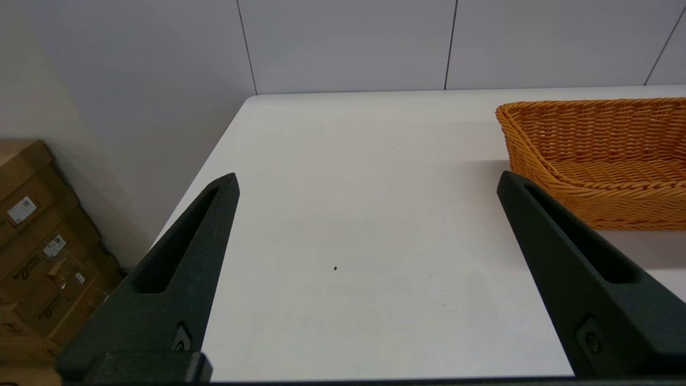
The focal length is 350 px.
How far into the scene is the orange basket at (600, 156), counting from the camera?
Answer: 0.478 metres
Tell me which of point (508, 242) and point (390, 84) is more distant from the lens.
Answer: point (390, 84)
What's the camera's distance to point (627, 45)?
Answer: 0.664 metres
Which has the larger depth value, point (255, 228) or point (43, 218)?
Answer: point (43, 218)
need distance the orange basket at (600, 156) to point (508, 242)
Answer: 0.220 metres
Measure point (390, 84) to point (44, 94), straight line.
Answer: 0.846 metres
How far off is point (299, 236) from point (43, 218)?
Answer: 0.998 metres
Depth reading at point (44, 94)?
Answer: 0.845 metres
